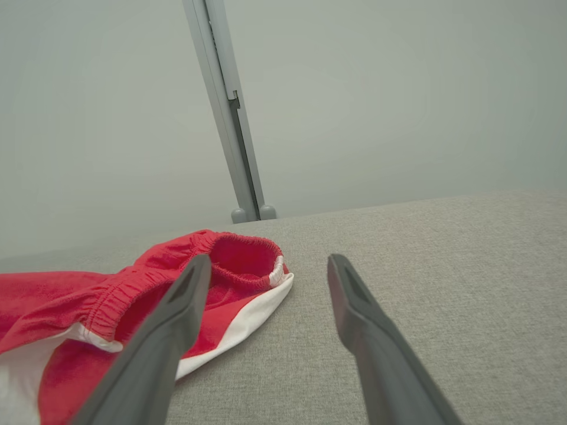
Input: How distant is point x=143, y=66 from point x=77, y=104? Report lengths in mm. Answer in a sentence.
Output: The distance separating point x=77, y=104 and point x=143, y=66 is roughly 183 mm.
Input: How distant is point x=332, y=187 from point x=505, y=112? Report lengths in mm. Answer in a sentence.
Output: The distance separating point x=505, y=112 and point x=332, y=187 is roughly 365 mm.
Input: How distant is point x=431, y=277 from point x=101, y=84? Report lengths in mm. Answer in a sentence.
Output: The distance separating point x=101, y=84 and point x=431, y=277 is roughly 700 mm.
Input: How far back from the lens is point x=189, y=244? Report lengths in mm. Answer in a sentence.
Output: The camera sees point x=189, y=244 at a depth of 233 mm.
